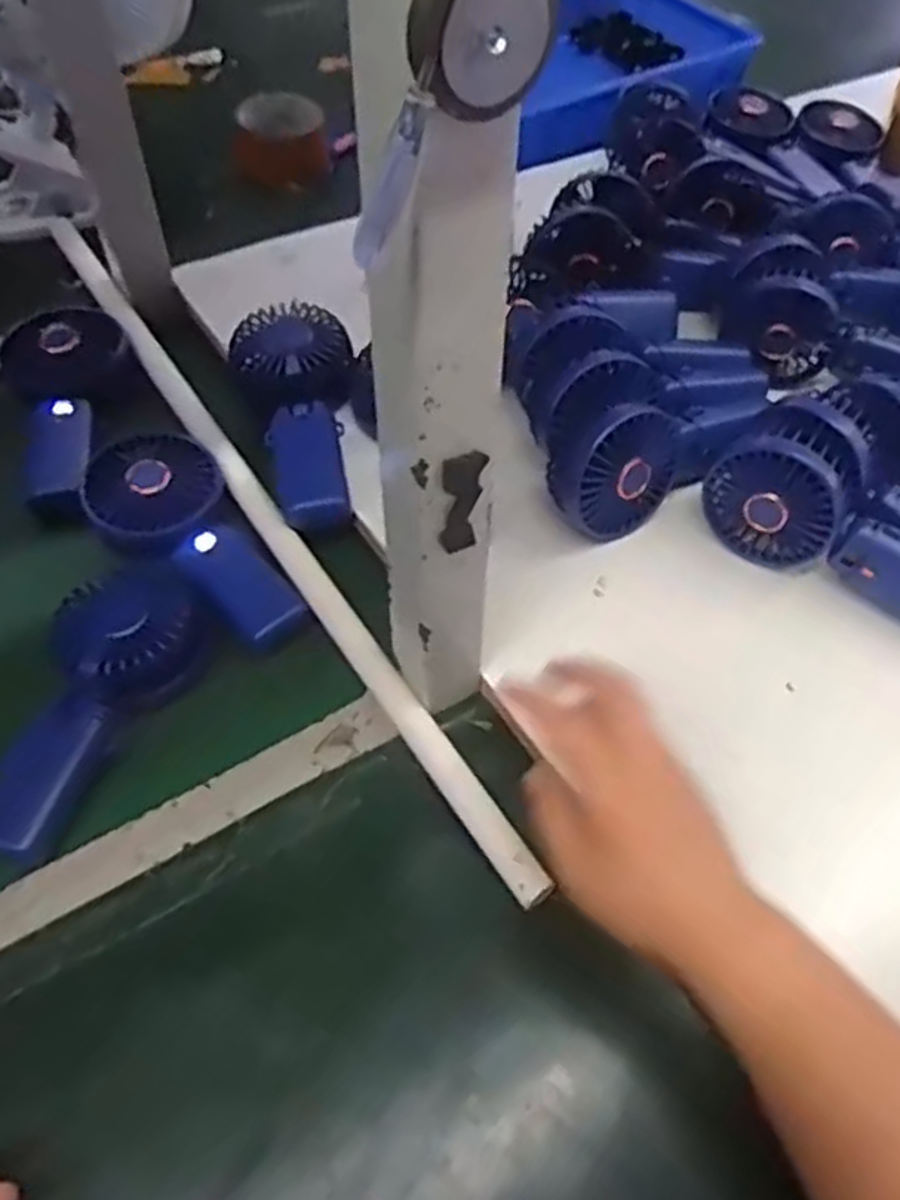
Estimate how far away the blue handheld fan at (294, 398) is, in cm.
65.5
